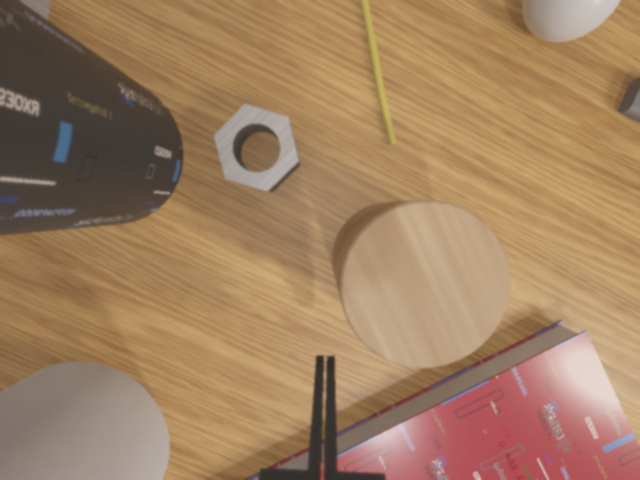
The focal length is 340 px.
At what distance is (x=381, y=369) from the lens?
6.70 inches

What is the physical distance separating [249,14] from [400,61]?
7.2 cm

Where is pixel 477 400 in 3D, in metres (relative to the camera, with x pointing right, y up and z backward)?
(0.073, -0.074, -0.156)

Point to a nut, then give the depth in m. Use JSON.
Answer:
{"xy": [242, 131], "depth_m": 0.145}

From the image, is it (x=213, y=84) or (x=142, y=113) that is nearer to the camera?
(x=142, y=113)

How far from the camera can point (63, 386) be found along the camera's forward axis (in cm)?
14.7

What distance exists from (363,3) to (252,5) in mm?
50

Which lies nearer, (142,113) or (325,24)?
(142,113)

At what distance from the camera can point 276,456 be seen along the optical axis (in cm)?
17.4

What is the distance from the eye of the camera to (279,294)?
0.166m

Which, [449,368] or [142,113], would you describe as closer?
[142,113]

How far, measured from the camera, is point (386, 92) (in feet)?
0.515

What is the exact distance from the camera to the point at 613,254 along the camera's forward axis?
0.166 meters

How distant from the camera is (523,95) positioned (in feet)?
0.517

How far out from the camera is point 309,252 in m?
0.164

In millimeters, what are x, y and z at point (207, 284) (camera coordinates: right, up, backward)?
(-55, -22, -165)

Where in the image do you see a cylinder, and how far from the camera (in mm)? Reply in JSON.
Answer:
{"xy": [420, 280], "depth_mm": 107}

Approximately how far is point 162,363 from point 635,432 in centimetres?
24.5

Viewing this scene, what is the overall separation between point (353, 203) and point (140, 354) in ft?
0.424
